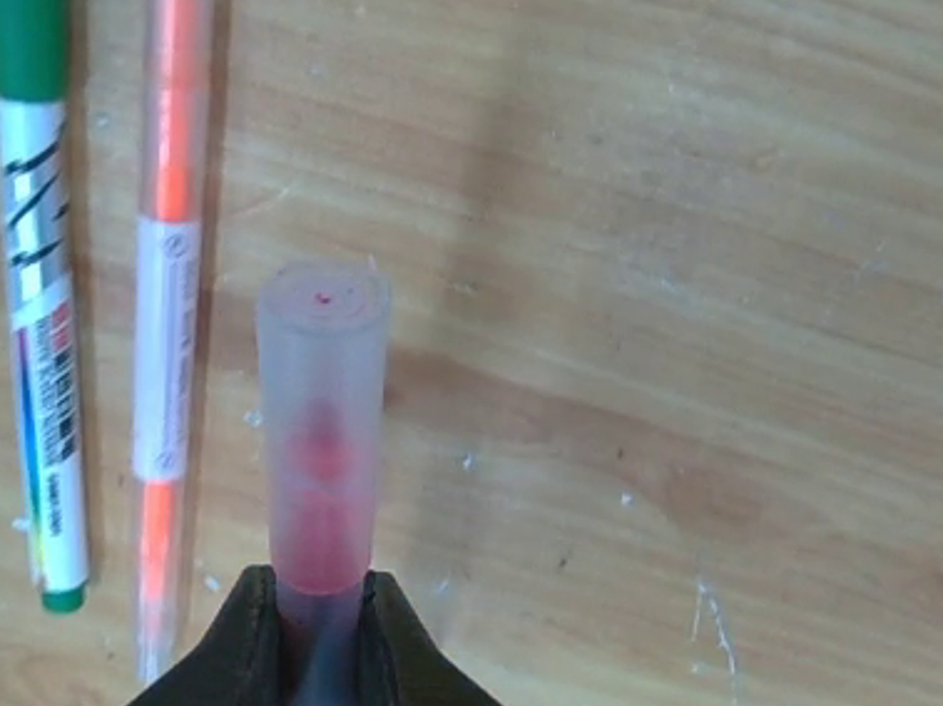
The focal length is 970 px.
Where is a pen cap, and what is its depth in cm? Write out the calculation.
Position in the image: (324, 309)
Edges: (264, 427), (379, 427)
Span in the image = 379 − 264 = 115 px
Real span ≈ 1.2 cm
Depth = focal length × real span ÷ span in the image = 970 × 1.2 ÷ 115 = 10.1 cm
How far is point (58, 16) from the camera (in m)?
0.14
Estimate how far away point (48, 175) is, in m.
0.15
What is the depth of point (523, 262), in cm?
15.6
